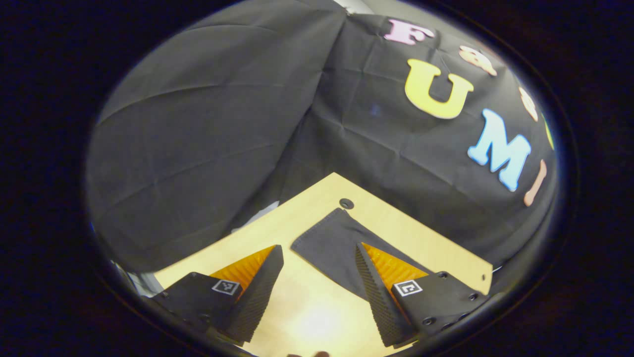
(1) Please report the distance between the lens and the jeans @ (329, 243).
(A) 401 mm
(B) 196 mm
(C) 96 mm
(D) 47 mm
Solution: A
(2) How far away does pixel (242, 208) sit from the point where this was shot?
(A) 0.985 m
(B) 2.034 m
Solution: A
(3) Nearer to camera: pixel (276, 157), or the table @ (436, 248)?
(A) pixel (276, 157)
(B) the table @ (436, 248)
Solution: B
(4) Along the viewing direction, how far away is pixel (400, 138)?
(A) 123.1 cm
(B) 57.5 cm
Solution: B
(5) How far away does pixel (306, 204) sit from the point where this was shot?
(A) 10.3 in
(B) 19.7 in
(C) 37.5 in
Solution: B
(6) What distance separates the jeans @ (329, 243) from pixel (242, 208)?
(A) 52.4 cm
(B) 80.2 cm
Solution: B
